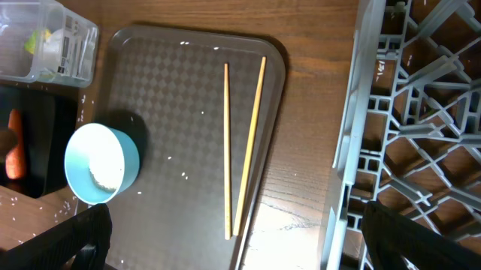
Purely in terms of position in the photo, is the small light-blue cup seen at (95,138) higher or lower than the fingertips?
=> The small light-blue cup seen at (95,138) is higher in the photo.
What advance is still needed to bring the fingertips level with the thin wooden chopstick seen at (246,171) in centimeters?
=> Estimated 20.5 cm.
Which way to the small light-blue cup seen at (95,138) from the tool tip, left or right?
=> Left for the small light-blue cup.
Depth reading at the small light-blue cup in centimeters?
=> Somewhere near 38.0 cm.
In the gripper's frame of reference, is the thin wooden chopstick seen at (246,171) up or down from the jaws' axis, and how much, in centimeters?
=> The up/down move of the end effector in its own frame that lines it up with the thin wooden chopstick seen at (246,171) is 11.0 cm down.
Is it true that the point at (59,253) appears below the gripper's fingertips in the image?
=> Yes.
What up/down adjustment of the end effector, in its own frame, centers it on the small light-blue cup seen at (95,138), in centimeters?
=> For the arm to point straight at the small light-blue cup seen at (95,138), its up/down shift in the tool frame is 9.3 cm down.
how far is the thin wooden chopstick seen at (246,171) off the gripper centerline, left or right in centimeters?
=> For the thin wooden chopstick seen at (246,171): 0.9 cm to the right.
